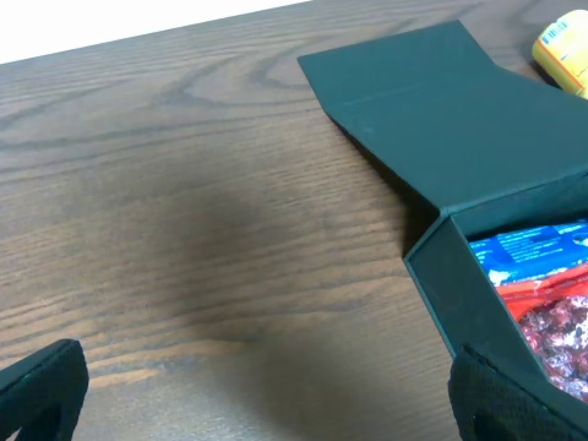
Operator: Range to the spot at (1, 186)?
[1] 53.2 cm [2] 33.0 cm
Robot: 2
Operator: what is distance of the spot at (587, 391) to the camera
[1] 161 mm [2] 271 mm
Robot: 2
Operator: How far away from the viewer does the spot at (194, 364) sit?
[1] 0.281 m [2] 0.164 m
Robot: 1
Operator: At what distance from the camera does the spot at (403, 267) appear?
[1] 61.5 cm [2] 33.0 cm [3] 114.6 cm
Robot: 2
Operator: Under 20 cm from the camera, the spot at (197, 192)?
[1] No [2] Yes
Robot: 1
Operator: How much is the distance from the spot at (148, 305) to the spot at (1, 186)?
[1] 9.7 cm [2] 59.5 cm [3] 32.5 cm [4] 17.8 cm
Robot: 4
